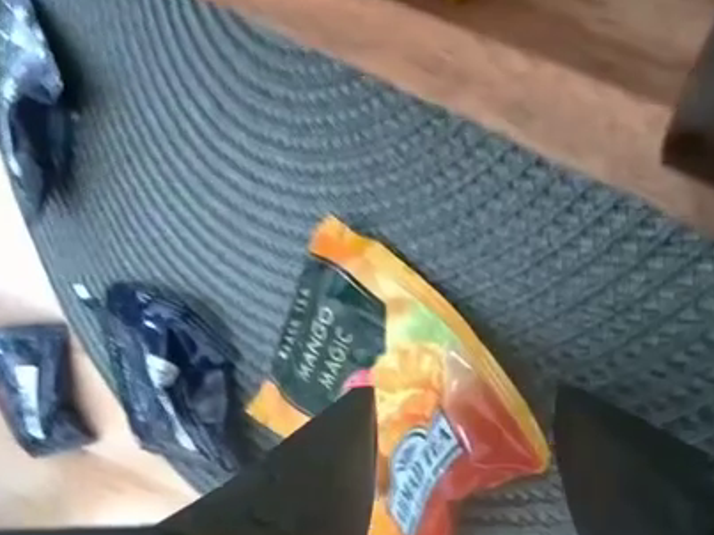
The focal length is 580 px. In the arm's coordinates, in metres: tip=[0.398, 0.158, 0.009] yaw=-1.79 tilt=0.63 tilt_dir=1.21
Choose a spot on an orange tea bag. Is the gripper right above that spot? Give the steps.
Orange tea bag: pixel (376, 333)
Spot straight below the gripper: (484, 402)
Error right in the picture ≈ -0.033 m
Error up in the picture ≈ 0.006 m
Picture right, in the arm's axes = (cos(yaw), sin(yaw)) = (cos(-1.79), sin(-1.79)) = (-0.217, -0.976)
Picture up, in the arm's axes = (-sin(yaw), cos(yaw)) = (0.976, -0.217)
Move = error right × picture right + error up × picture up = -0.033 × (-0.217, -0.976) + 0.006 × (0.976, -0.217) = (0.013, 0.031) m
New position = tip + move = (0.398, 0.158) + (0.013, 0.031) = (0.411, 0.189) m
Length of the move = √(0.013² + 0.031²) = 0.034 m
Lined up (within 0.02 m)? 0.034 ≥ 0.02, so no
